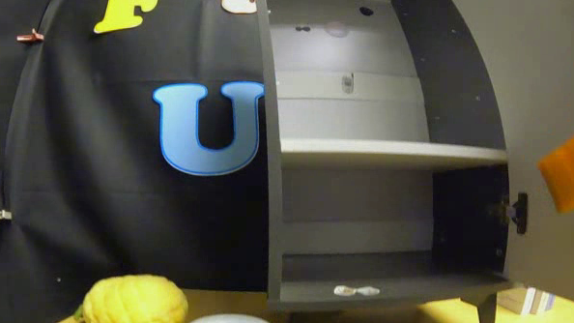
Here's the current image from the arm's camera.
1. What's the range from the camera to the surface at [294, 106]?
Roughly 60.2 centimeters.
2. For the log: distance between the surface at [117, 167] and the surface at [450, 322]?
Roughly 80.3 centimeters.
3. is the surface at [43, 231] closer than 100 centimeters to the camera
Yep.
